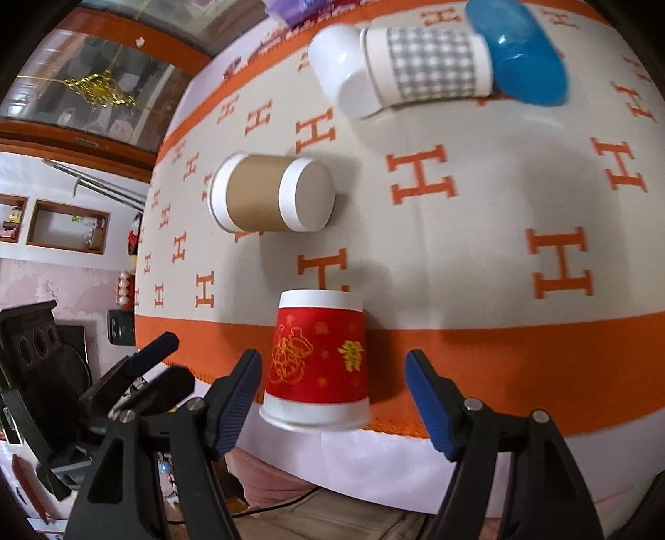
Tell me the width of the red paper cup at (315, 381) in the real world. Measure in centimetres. I'd say 5.4 cm.
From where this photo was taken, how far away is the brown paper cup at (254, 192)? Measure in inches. The camera is 6.4 in from the brown paper cup at (254, 192).
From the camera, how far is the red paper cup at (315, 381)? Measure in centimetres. Around 12.5 cm.
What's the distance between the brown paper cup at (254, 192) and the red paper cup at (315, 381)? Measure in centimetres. Straight line: 12.9 cm.
